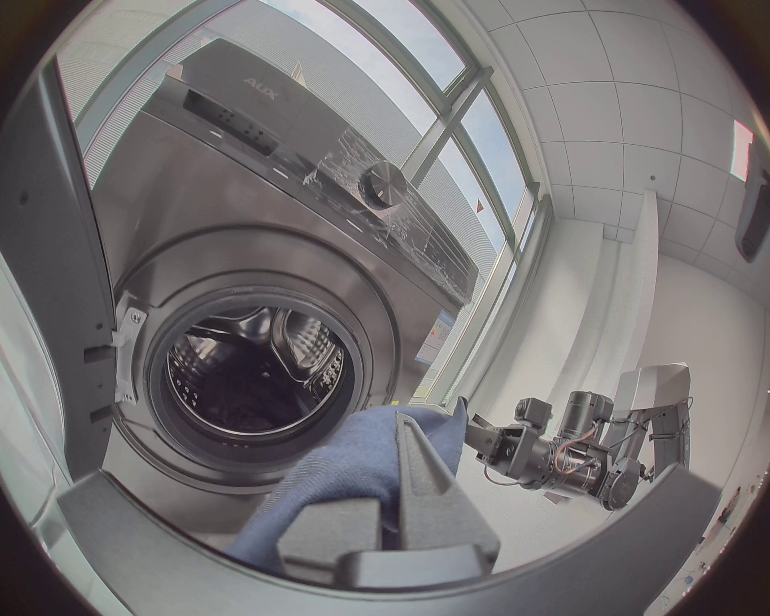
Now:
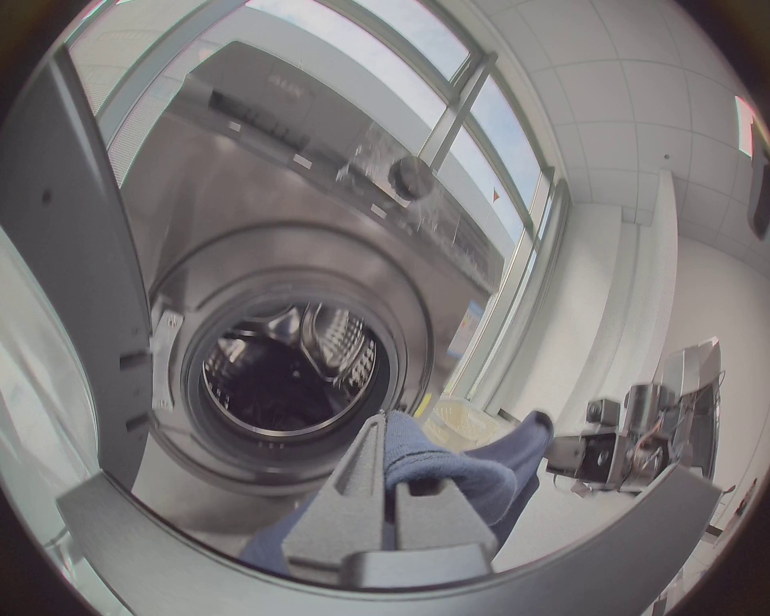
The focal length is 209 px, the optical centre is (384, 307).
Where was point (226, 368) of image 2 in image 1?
[195, 365]
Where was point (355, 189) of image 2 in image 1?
[324, 194]
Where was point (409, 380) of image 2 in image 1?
[375, 387]
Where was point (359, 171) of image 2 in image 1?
[328, 176]
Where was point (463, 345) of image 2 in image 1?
[433, 353]
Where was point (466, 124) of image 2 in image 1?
[455, 136]
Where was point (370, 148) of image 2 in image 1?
[341, 154]
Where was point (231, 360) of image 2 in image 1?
[201, 357]
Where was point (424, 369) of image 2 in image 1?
[391, 376]
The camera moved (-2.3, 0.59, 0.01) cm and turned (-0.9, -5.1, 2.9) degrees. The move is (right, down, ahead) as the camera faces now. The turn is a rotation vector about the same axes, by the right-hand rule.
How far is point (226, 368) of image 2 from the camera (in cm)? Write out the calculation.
Same point in image 1: (195, 365)
Lens distortion: too large to triangulate
Depth by eye ≈ 44.2 cm
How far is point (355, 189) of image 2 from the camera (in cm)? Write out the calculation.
Same point in image 1: (324, 194)
Lens distortion: too large to triangulate
Depth by eye ≈ 21.2 cm
